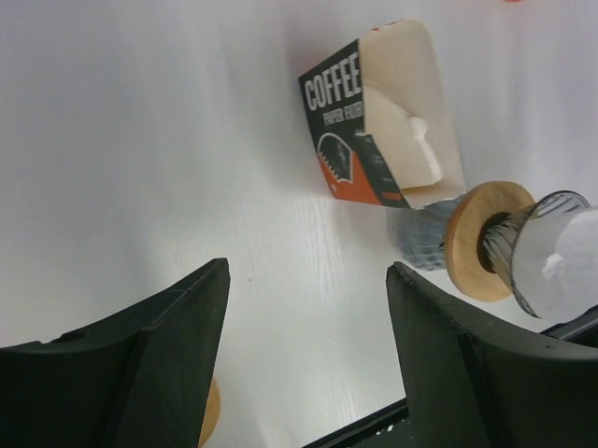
| Euclidean the dripper near 467,238–the filter near 570,262 | 3.2 inches |
| point 480,21 camera range | 17.3 inches |
| the dripper near 467,238 vs the filter near 570,262 closest | the filter |
| farther from lens, point 418,293 or point 531,157 | point 531,157 |
| est. distance point 480,21 to point 197,335 | 19.7 inches |
| depth reading for point 103,118 | 11.9 inches |
| nearer the camera, point 493,231 or point 197,335 | point 197,335 |
